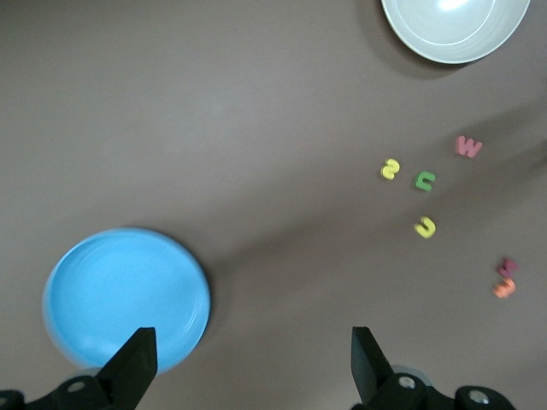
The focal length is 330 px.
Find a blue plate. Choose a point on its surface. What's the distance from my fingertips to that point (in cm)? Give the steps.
Where the fingertips would meet: at (255, 334), depth ≈ 16.4 cm
Blue plate: at (126, 279), depth ≈ 42.9 cm
Ahead = object depth - fingertip depth = 42.9 - 16.4 = 26.5 cm
Right of the fingertips ≈ -18.5 cm
Down from the fingertips ≈ 3.0 cm
Straight-line distance = √(ahead² + right² + down²) = √(26.5² + (-18.5)² + 3.0²) = 32.5 cm
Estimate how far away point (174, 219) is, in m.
0.428
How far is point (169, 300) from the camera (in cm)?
43.8
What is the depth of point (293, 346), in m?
0.475
